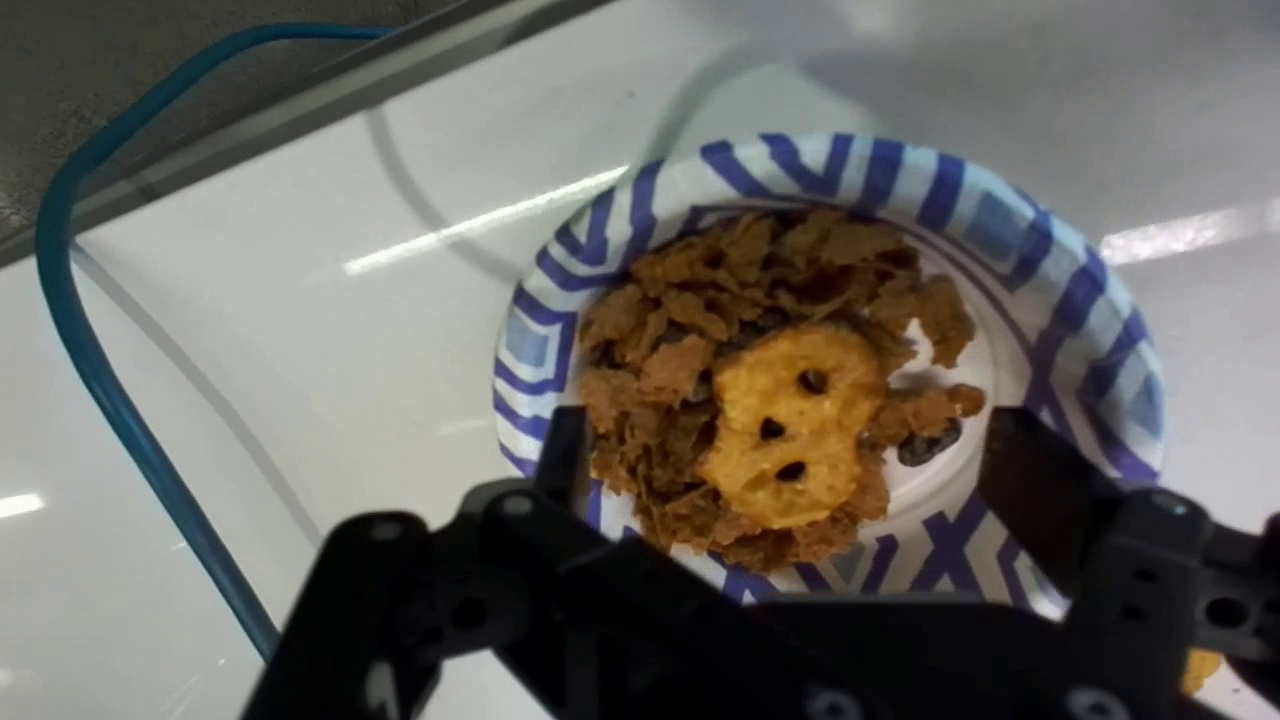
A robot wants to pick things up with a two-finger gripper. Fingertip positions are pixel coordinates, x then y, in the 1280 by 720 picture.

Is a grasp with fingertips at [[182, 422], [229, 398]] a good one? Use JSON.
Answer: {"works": true}

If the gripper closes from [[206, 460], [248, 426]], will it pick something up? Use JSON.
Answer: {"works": true}

